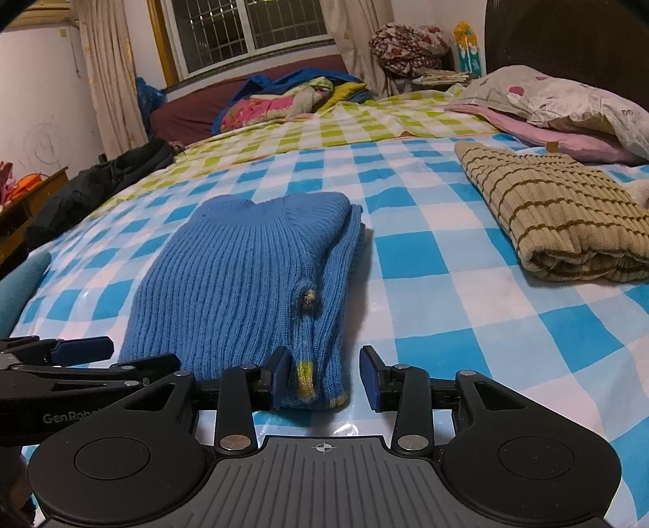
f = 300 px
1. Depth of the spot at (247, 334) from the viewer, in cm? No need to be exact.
16
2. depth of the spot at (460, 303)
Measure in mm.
206
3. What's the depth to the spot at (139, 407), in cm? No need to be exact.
6
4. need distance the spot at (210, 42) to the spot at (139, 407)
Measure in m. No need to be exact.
2.86
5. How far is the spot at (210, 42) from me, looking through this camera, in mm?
1840
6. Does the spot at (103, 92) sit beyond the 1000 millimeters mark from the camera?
Yes.
